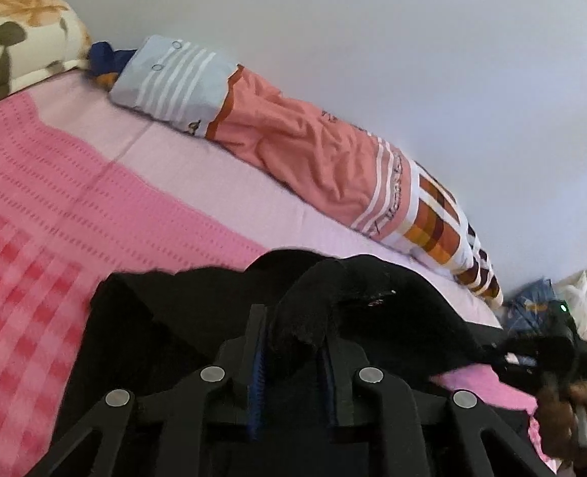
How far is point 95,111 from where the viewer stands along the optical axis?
1.024ft

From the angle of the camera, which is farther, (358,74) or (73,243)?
(358,74)

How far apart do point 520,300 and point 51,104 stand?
1.423m

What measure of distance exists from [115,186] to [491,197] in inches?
33.25

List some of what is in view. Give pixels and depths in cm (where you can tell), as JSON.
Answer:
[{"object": "long orange bolster", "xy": [314, 154], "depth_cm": 46.1}, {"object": "black pants", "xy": [187, 321]}, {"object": "pink bed cover", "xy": [9, 215]}]

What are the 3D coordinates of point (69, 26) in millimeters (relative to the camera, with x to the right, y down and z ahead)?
(-291, -274, 255)

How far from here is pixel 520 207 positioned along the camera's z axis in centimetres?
74.6

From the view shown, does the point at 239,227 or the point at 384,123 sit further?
the point at 384,123

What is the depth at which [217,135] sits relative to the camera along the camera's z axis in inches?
16.72

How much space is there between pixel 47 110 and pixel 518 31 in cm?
85.4

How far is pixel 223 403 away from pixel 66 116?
1.214 ft

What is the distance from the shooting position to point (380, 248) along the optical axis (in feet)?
1.822

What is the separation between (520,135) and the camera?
0.602 metres

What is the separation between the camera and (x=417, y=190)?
1.783ft

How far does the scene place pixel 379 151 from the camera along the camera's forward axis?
534 mm

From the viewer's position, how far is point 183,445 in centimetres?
5.1

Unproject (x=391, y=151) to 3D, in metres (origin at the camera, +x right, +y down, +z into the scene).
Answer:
(0.183, -0.163, 0.552)
